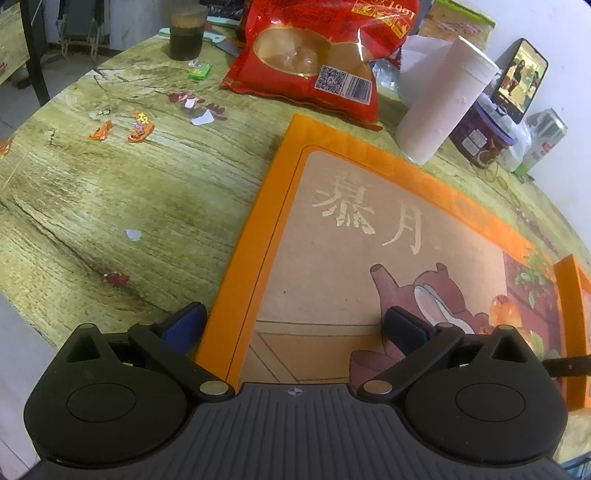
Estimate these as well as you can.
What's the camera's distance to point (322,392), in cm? 6.1 cm.
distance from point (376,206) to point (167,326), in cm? 14.8 cm.
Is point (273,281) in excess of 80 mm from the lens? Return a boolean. True
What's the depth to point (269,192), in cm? 16.8 cm.
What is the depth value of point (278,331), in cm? 13.1 cm.
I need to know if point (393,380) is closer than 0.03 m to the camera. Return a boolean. False
